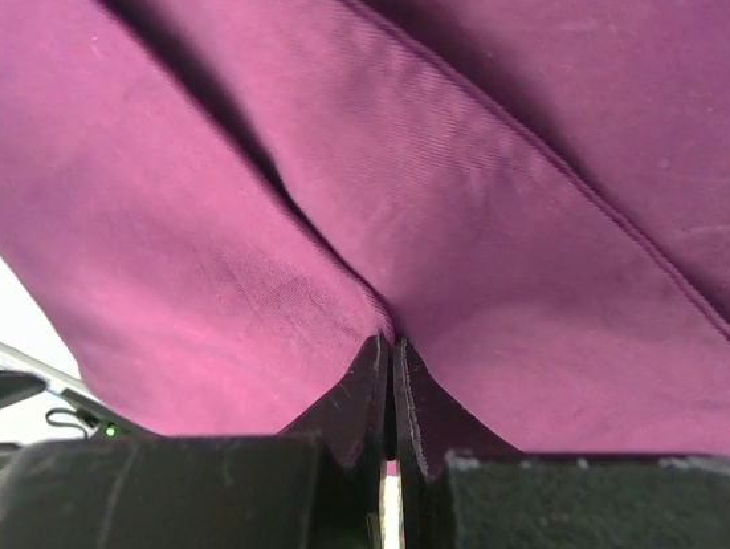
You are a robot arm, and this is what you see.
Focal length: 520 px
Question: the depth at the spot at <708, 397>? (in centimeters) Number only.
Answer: 13.4

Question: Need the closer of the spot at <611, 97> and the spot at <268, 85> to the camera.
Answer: spot at <611, 97>

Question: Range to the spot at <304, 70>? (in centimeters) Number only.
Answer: 11.9

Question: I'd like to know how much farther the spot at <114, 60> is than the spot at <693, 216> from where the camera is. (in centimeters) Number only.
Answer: 5.0

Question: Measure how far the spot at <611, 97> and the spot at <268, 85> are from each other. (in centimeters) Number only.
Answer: 7.7

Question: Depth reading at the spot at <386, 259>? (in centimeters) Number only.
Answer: 14.1

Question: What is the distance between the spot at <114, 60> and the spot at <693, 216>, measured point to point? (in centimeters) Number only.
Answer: 16.0

